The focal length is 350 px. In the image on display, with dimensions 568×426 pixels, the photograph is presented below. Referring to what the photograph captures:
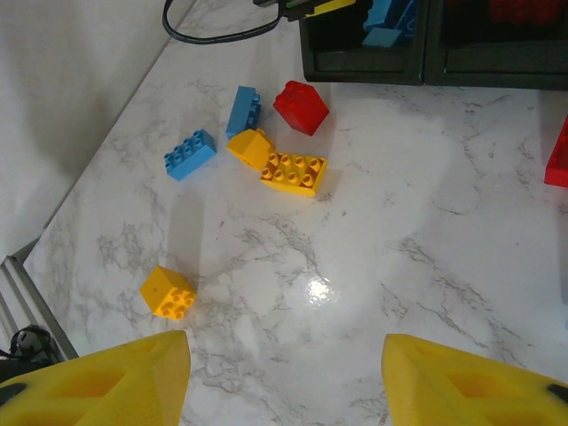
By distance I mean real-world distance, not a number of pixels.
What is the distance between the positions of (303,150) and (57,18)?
0.504m

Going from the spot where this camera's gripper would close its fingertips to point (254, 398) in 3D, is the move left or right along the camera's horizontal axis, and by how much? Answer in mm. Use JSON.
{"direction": "left", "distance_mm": 23}

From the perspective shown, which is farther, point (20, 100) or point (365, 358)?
point (20, 100)

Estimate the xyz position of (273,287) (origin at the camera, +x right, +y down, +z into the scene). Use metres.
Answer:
(-0.009, 0.062, 0.300)

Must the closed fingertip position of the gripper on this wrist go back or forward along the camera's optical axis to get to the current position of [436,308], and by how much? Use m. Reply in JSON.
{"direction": "forward", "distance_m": 0.136}

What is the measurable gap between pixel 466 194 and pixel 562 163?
5.7 centimetres

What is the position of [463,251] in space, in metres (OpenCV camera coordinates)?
(0.121, 0.024, 0.234)

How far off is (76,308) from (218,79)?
35.4 cm

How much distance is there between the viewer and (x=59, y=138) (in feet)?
2.002

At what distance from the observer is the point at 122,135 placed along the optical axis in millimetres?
569

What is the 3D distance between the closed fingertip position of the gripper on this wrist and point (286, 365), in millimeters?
189

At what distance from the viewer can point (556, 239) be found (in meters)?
0.210

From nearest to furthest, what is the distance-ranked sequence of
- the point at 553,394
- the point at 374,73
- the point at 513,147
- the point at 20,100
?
1. the point at 553,394
2. the point at 513,147
3. the point at 374,73
4. the point at 20,100

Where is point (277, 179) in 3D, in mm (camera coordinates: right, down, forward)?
(-6, -33, 322)

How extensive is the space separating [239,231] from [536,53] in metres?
0.269

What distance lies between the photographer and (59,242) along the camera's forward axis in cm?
53.1

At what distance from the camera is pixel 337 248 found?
284 millimetres

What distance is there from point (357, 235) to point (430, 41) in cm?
15.3

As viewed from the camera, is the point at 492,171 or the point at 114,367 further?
the point at 492,171

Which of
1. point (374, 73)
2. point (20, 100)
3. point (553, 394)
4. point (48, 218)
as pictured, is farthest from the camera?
point (48, 218)

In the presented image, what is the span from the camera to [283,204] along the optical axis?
0.332 m

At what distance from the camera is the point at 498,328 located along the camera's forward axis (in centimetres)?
20.7

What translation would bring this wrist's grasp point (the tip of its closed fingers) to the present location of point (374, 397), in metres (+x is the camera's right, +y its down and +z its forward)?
(0.059, 0.082, 0.133)

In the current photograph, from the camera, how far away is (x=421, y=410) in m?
0.069

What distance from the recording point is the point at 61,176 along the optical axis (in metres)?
0.631

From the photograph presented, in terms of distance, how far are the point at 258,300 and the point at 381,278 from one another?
108mm

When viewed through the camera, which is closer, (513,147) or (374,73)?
(513,147)
